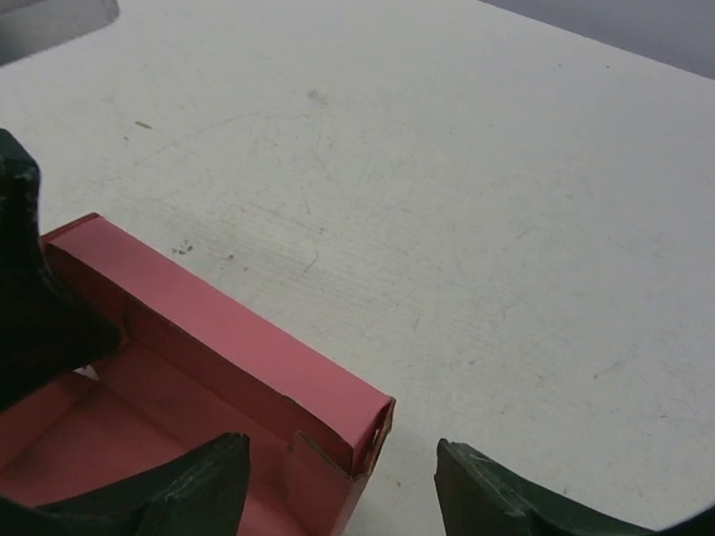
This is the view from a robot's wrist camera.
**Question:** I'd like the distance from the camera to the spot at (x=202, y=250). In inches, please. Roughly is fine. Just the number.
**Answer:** 11

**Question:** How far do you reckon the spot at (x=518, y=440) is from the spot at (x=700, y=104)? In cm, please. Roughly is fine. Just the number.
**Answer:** 39

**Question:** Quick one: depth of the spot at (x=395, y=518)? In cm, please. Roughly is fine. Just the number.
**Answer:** 21

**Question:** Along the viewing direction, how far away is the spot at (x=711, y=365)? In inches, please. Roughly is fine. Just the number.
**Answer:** 11

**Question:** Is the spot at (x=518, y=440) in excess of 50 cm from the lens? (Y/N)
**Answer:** N

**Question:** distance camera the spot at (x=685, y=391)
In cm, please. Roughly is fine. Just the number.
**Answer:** 27

